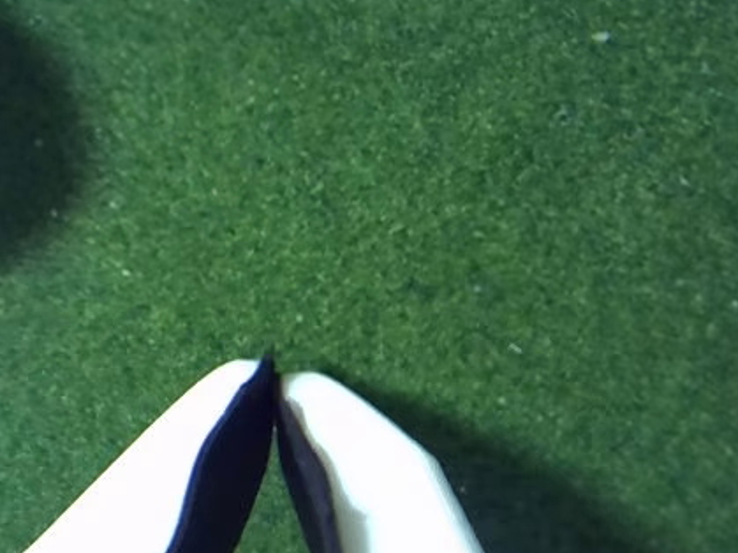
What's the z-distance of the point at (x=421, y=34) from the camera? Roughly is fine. 11 centimetres
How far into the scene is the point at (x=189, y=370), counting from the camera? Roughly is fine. 11 centimetres
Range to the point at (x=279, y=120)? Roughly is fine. 11 centimetres
